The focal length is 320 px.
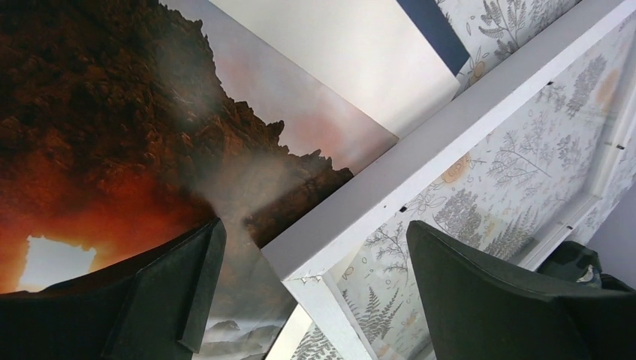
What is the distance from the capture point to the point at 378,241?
238 mm

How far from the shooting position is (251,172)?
150 millimetres

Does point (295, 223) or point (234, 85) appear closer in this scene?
point (234, 85)

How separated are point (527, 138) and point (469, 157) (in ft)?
0.294

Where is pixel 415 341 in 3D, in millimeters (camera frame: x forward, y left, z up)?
(380, -116, -193)

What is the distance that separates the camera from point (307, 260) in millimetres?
158

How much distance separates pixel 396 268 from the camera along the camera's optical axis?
27.2cm

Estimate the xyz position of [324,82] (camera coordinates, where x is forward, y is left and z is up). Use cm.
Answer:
(14.9, -0.3, 4.5)

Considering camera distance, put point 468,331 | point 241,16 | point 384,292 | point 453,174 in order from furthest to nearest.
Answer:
point 384,292
point 453,174
point 241,16
point 468,331

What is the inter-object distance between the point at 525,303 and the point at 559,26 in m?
0.246

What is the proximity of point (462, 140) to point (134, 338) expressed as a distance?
179 millimetres

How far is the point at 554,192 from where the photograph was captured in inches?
16.38

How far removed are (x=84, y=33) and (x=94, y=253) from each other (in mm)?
81

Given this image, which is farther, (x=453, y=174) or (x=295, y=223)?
(x=453, y=174)

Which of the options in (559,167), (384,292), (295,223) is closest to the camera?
(295,223)

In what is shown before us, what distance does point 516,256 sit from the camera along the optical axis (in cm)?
45.0

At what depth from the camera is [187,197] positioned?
13.8 cm

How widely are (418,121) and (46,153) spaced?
0.179 m

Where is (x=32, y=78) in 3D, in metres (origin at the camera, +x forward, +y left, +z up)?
(0.095, 0.084, 0.030)

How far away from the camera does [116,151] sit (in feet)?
0.378

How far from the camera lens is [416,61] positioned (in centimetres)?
17.5

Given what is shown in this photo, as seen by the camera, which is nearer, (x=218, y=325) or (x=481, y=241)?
(x=218, y=325)
